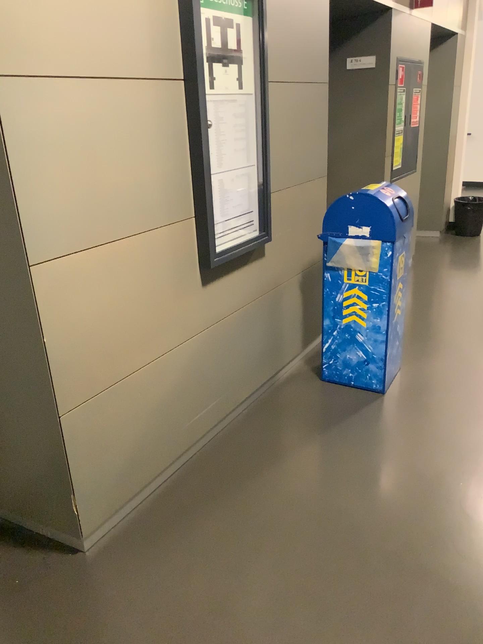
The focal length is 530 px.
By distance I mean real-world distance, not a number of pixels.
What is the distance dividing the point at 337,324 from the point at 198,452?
1.02m

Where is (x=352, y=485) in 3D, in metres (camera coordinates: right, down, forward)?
(0.46, 0.71, 2.22)

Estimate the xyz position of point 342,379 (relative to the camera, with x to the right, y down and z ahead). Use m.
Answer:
(0.57, 0.36, 2.99)

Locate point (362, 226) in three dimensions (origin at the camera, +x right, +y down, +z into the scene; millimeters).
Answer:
(605, -440, 2656)

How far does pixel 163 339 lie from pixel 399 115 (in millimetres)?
3280

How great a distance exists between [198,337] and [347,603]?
1182 millimetres

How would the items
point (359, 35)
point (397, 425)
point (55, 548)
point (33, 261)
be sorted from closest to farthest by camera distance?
point (33, 261) → point (55, 548) → point (397, 425) → point (359, 35)

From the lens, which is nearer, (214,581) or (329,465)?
(214,581)

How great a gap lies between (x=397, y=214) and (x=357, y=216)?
264 mm

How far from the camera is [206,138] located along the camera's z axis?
84.1 inches

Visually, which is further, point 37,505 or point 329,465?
point 329,465

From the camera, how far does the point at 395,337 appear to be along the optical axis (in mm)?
2969

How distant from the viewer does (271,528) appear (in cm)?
202

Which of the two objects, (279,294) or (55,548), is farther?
(279,294)

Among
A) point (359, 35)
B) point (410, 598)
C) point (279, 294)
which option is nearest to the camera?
point (410, 598)

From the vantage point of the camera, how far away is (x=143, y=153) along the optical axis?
1.88 m

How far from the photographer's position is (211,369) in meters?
2.51

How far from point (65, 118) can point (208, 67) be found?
78cm

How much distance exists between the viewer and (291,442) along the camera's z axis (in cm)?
254

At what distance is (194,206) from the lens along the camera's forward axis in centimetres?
217

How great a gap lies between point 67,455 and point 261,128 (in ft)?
5.56

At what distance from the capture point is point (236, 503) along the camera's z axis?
216cm

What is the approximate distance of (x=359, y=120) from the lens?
4047 millimetres
